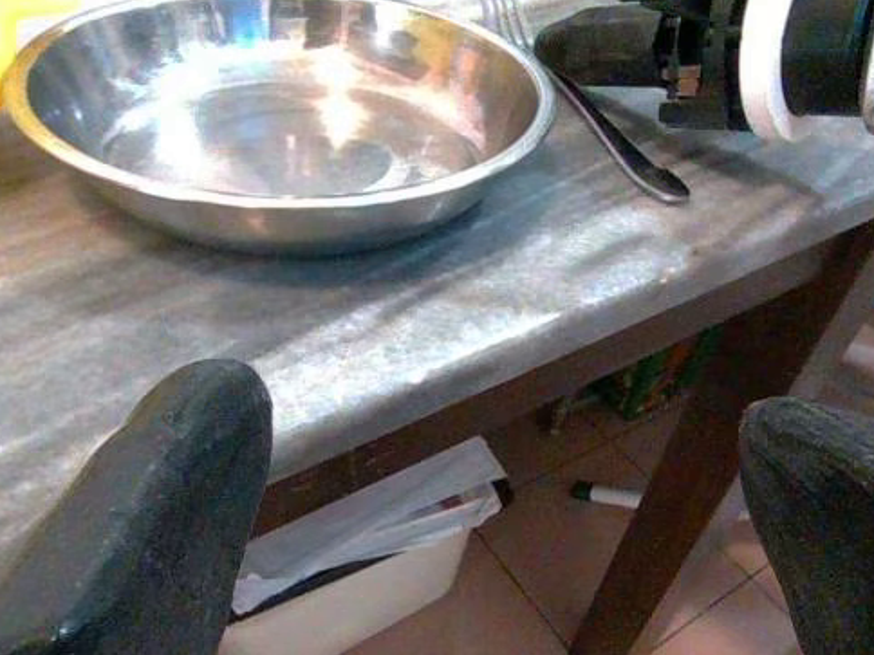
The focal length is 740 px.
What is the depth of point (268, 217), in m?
0.19
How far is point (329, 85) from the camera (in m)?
0.28
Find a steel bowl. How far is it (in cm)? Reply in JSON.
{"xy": [246, 118], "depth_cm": 26.1}
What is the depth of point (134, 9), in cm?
25.2
